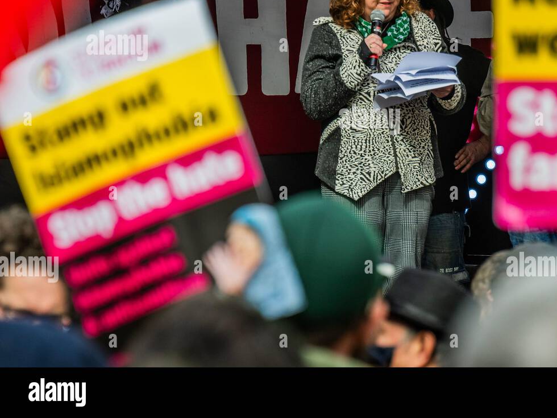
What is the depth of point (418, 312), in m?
5.074
